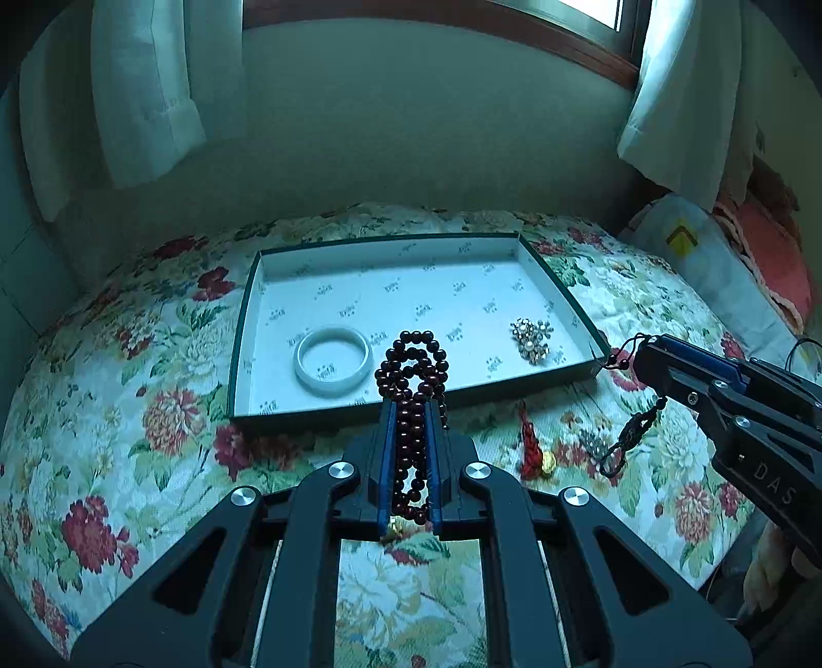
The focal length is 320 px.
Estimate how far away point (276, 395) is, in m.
0.24
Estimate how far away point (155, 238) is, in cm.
43.2
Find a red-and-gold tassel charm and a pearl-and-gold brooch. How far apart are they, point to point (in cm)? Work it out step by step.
Red-and-gold tassel charm: pixel (532, 451), depth ≈ 22.1 cm
Pearl-and-gold brooch: pixel (531, 340), depth ≈ 29.3 cm
Offset in the image plane ≈ 8.8 cm
Depth offset = 29.3 − 22.1 = 7.2 cm
Distance = √(offset in the image plane² + depth offset²) = √(8.8² + 7.2²) = 11.4 cm
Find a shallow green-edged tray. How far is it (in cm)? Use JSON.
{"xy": [246, 314], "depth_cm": 27.1}
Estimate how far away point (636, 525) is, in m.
0.18
